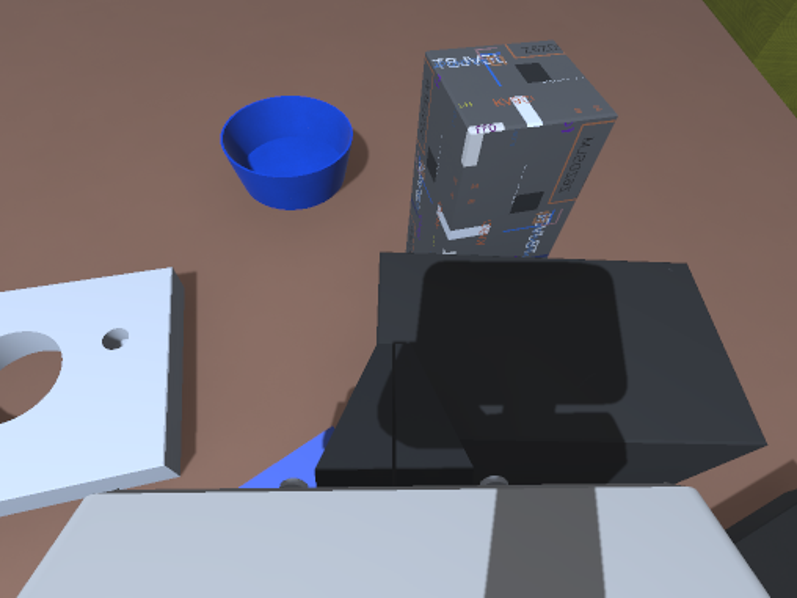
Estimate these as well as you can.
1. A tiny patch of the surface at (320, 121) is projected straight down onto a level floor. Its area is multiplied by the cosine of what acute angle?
78°
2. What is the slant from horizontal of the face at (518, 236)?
90°
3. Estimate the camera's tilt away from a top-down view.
34°
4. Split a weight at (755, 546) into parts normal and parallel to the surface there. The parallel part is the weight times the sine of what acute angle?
0°
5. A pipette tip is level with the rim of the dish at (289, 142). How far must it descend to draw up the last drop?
2.5cm
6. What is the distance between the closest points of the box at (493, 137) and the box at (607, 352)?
0.4cm
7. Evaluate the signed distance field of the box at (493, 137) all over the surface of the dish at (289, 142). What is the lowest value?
5.9cm
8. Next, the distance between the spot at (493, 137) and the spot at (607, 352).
7.9cm
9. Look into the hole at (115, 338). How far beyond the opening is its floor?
1.0cm
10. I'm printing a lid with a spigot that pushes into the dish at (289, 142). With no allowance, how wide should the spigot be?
7.2cm
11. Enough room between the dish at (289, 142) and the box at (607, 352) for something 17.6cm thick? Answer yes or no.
no
